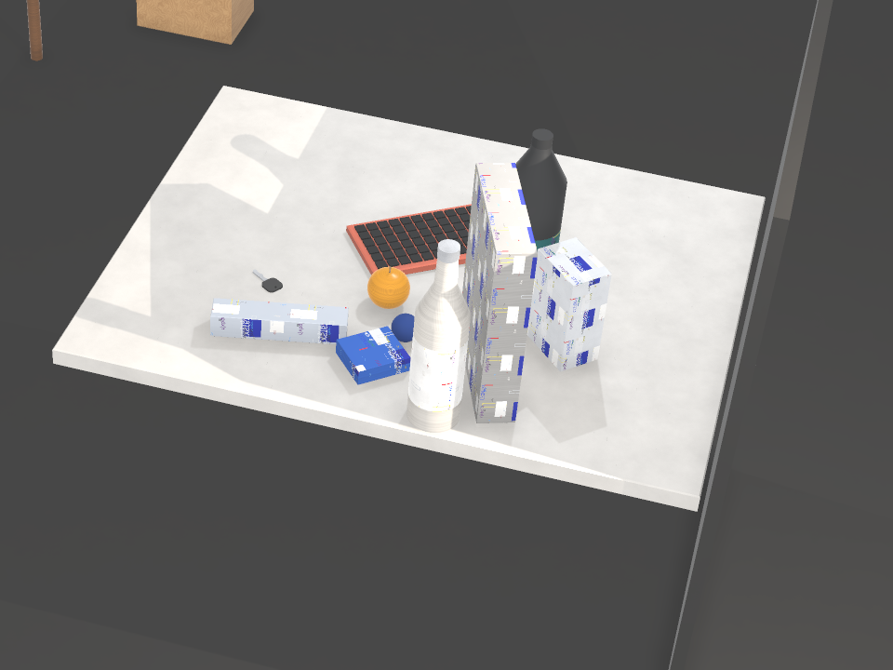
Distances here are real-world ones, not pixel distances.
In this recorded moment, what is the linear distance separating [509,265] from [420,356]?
0.617 ft

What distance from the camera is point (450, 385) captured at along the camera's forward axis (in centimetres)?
267.7

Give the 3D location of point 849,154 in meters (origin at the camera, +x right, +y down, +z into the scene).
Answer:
(0.927, -0.416, 4.468)

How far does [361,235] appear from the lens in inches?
119.52

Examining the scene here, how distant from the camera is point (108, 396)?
3650 millimetres

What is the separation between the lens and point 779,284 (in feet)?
13.359

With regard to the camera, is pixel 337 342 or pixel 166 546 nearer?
pixel 337 342

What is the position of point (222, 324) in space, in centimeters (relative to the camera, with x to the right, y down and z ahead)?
(-32.6, -1.6, 283.5)

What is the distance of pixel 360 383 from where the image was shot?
279.3cm

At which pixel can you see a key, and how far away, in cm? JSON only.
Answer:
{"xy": [269, 283], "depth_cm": 295.0}

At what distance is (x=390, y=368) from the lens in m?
2.801

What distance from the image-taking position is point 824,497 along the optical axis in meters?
3.588

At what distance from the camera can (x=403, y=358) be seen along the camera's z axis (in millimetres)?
2804

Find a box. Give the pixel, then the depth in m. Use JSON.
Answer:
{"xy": [278, 321], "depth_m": 2.830}

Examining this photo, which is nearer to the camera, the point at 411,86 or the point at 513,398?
the point at 513,398

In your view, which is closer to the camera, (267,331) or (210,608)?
(267,331)

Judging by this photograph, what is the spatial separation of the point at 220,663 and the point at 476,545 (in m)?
0.517

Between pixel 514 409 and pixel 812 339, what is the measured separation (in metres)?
1.366

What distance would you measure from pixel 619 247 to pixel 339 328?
51.8 centimetres
